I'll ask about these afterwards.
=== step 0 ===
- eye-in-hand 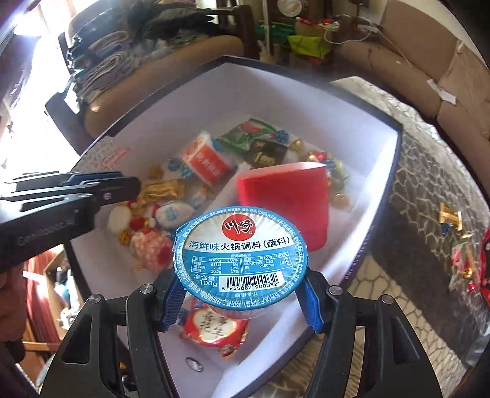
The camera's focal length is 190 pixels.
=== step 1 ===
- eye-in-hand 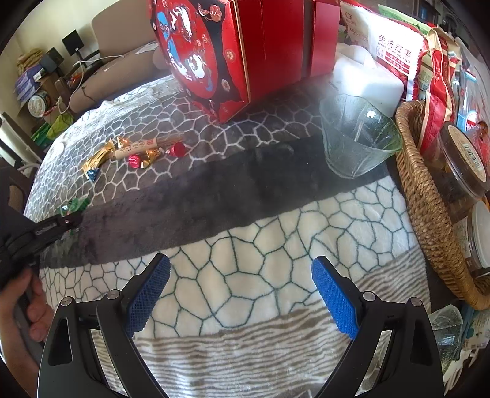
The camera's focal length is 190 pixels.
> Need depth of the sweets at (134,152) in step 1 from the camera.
Estimated at 241 mm.
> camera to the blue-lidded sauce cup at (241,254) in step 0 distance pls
Roughly 97 mm.
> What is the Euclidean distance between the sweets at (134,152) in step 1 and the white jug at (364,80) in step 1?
About 336 mm, straight-line.
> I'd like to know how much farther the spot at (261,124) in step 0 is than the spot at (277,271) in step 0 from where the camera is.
The spot at (261,124) in step 0 sits 213 mm further back.
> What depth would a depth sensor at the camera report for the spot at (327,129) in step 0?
Its depth is about 231 mm.
